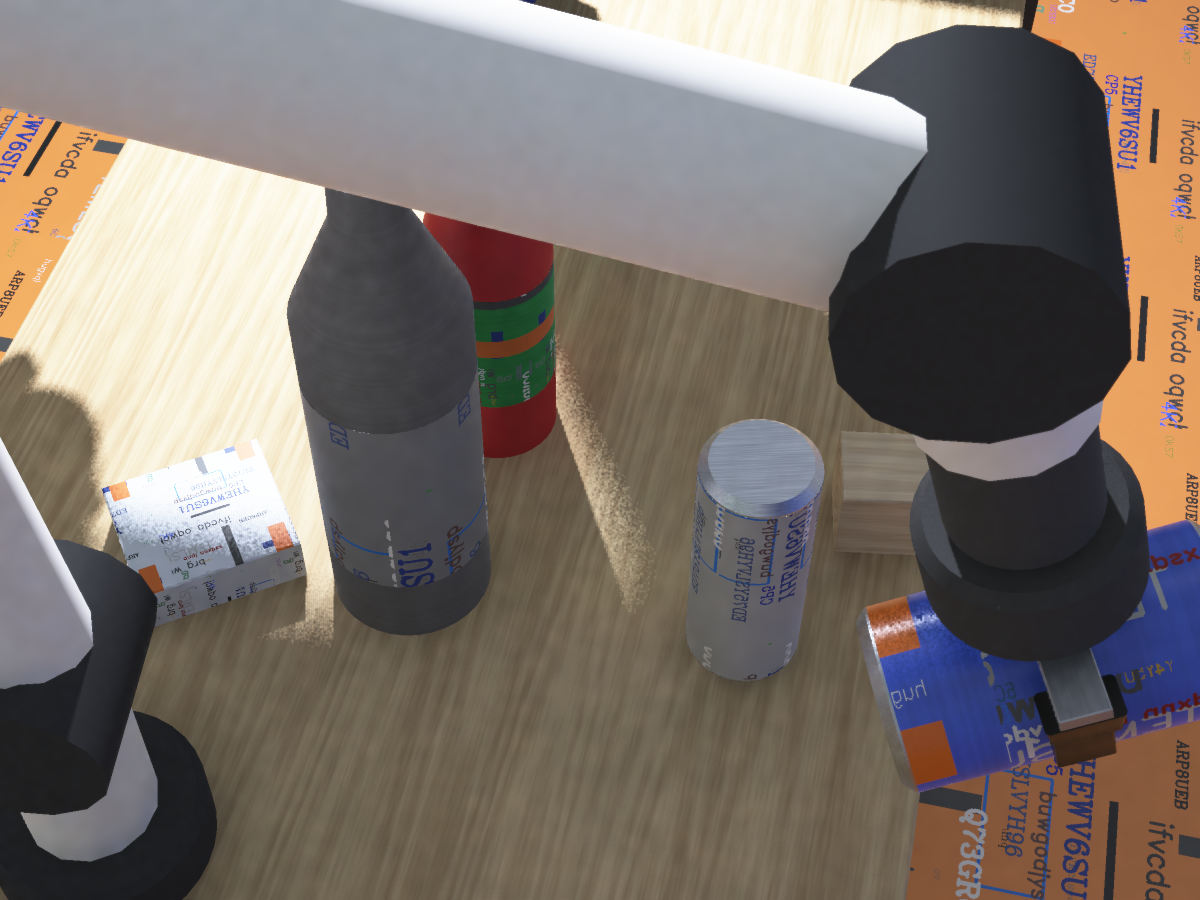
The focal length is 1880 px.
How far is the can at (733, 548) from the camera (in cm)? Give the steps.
Real span ≈ 5.1 cm
Edge pixels: (692, 545), (811, 554)
Apparent span = √((811 − 692)² + (554 − 545)²) = 119 px
Distance = focal length × real span ÷ apparent span = 1880 × 5.1 ÷ 119 = 80.6 cm
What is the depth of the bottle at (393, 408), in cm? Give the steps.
Real span ≈ 7.3 cm
Edge pixels: (304, 415), (479, 403)
Apparent span = √((479 − 304)² + (415 − 403)²) = 175 px
Distance = focal length × real span ÷ apparent span = 1880 × 7.3 ÷ 175 = 78.4 cm
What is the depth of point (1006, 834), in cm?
152.5
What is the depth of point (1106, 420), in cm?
180.0
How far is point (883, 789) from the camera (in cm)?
84.1
